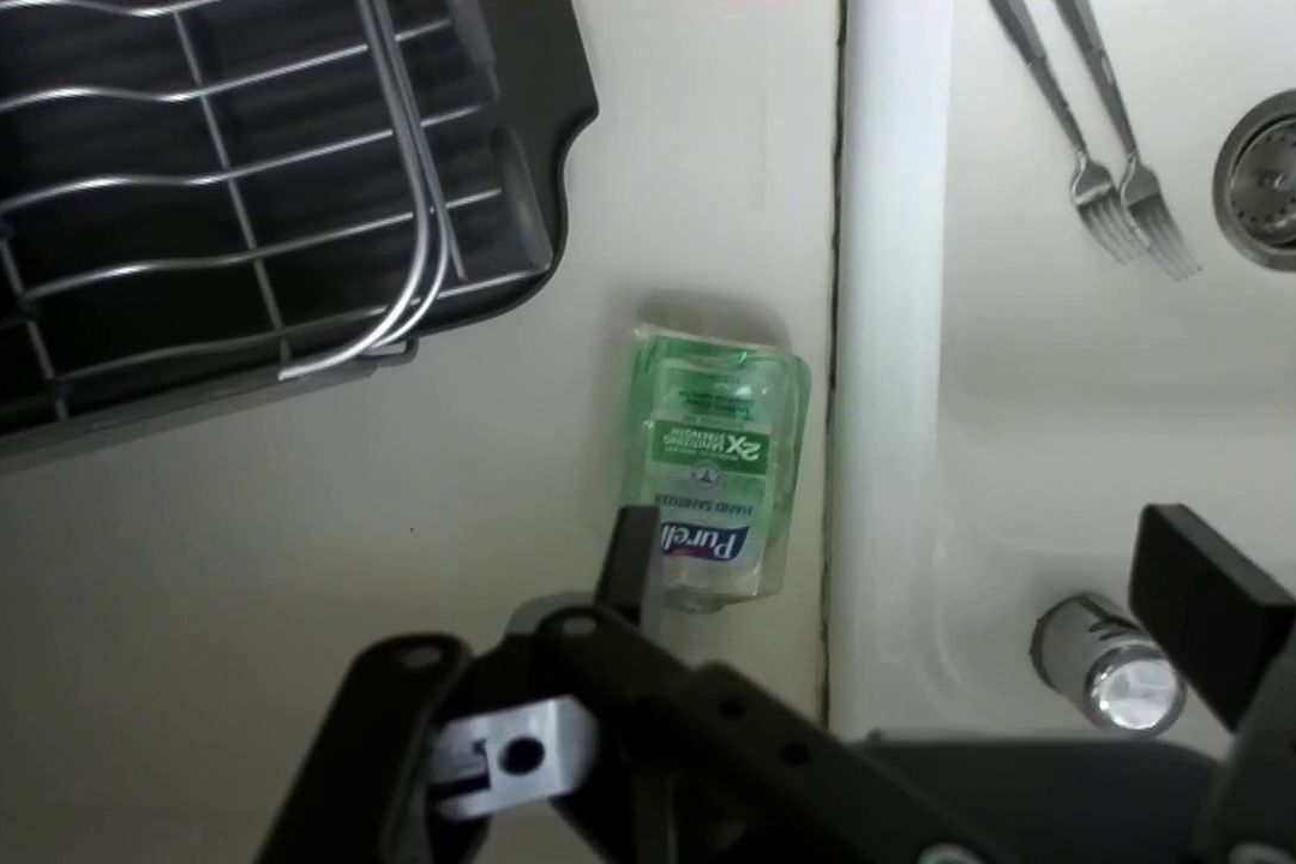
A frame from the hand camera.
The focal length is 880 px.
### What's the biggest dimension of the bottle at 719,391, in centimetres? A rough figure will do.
Approximately 11 centimetres

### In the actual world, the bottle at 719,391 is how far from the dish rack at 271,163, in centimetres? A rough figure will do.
Approximately 19 centimetres

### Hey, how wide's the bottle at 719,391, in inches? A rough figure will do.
Approximately 3 inches

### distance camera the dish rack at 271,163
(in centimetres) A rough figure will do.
Approximately 32 centimetres

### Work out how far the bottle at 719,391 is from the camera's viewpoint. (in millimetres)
Approximately 347 millimetres

